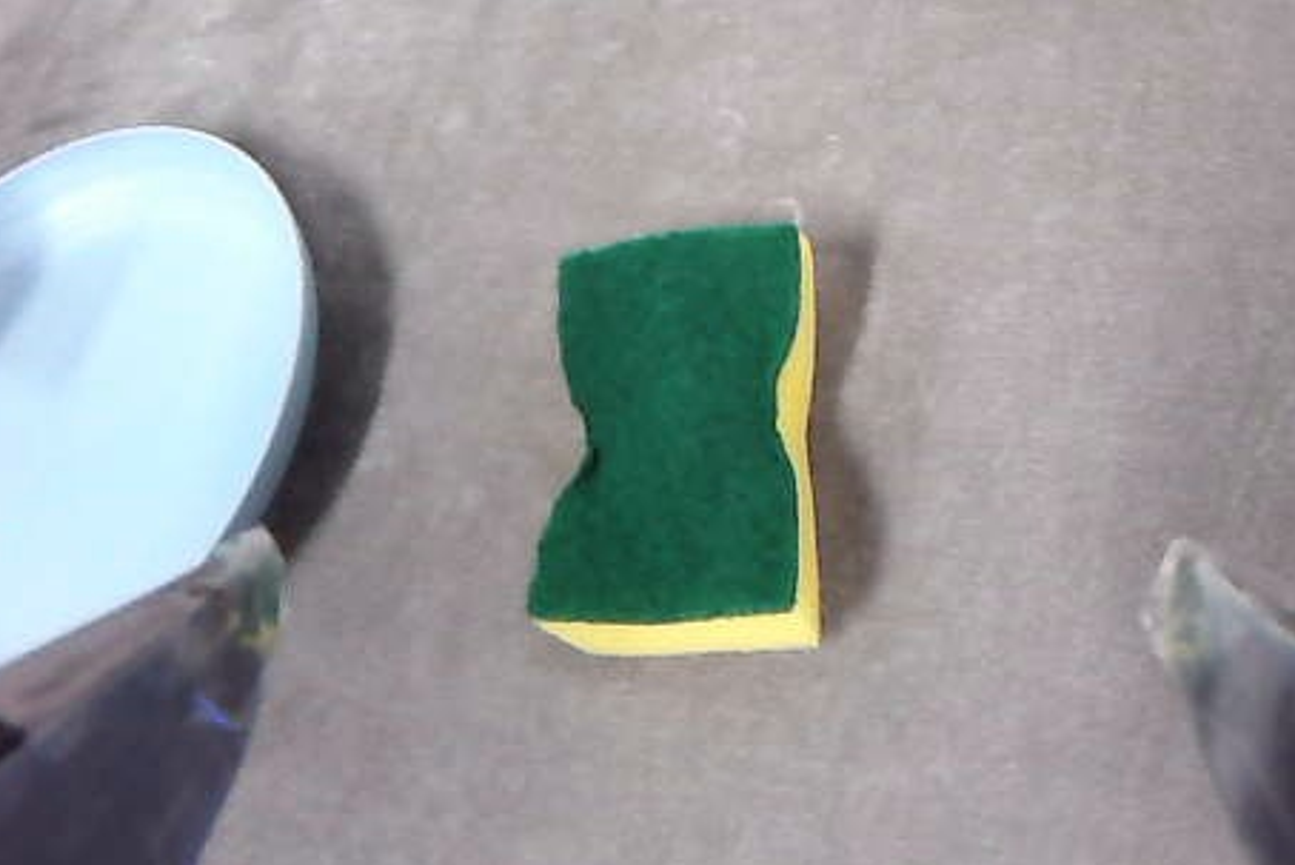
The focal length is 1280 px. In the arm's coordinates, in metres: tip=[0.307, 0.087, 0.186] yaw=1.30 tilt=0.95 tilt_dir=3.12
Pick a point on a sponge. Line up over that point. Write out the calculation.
Sponge: at (680, 540)
Spot straight below the gripper: (978, 848)
Offset right in the picture ≈ -0.055 m
Offset up in the picture ≈ 0.061 m
Picture right, in the arm's axes = (cos(yaw), sin(yaw)) = (cos(1.30), sin(1.30)) = (0.267, 0.964)
Picture up, in the arm's axes = (-sin(yaw), cos(yaw)) = (-0.964, 0.267)
Move = offset right · picture right + offset up · picture up = -0.055 · (0.267, 0.964) + 0.061 · (-0.964, 0.267) = (-0.073, -0.037) m
Goal = tip + move = (0.307, 0.087) + (-0.073, -0.037) = (0.234, 0.050) m
Distance to move = √((-0.073)² + (-0.037)²) = 0.082 m
Lined up before the move (within 0.02 m)? 0.082 ≥ 0.02, so no
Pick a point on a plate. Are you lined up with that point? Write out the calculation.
Plate: at (121, 289)
Spot straight below the gripper: (978, 848)
Offset right in the picture ≈ -0.267 m
Offset up in the picture ≈ 0.184 m
Picture right, in the arm's axes = (cos(yaw), sin(yaw)) = (cos(1.30), sin(1.30)) = (0.267, 0.964)
Picture up, in the arm's axes = (-sin(yaw), cos(yaw)) = (-0.964, 0.267)
Move = offset right · picture right + offset up · picture up = -0.267 · (0.267, 0.964) + 0.184 · (-0.964, 0.267) = (-0.249, -0.208) m
Goal = tip + move = (0.307, 0.087) + (-0.249, -0.208) = (0.058, -0.121) m
Distance to move = √((-0.249)² + (-0.208)²) = 0.324 m
Lined up (within 0.02 m)? 0.324 ≥ 0.02, so no
